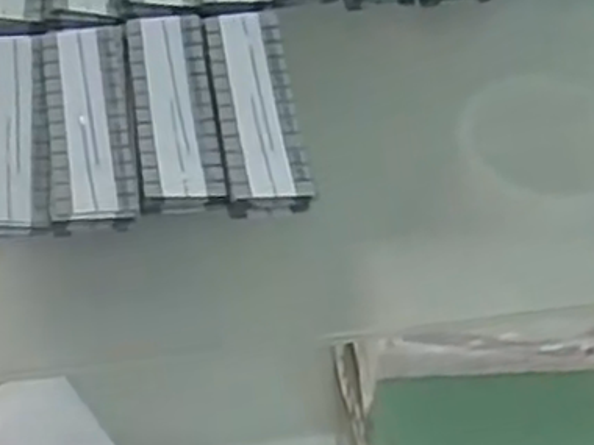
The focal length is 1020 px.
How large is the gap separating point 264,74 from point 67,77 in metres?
0.10

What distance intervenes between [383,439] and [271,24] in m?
0.23

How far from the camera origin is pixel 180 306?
0.55 meters

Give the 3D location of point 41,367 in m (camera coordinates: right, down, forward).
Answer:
(-0.136, 0.078, 0.535)

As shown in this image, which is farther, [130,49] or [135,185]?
[130,49]

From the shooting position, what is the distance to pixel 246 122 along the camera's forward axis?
51.5cm

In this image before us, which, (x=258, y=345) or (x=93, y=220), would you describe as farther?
(x=258, y=345)

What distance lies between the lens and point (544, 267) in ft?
1.68

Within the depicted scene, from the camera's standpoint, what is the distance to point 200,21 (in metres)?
0.56

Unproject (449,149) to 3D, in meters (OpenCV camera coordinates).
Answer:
(0.078, -0.038, 0.547)

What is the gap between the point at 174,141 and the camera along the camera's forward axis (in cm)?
50.6

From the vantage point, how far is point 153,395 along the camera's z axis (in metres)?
0.55

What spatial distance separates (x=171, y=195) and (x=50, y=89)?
10.0cm

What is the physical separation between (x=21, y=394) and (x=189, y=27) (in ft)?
0.71

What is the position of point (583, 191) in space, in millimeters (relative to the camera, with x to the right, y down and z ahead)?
(141, -16, 530)

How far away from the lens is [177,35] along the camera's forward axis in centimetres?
55.0

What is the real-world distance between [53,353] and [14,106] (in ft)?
0.44

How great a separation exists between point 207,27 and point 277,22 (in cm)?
3.9

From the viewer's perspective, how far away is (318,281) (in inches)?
22.08

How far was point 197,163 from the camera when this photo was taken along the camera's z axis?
497 mm

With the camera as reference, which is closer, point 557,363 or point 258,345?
point 557,363
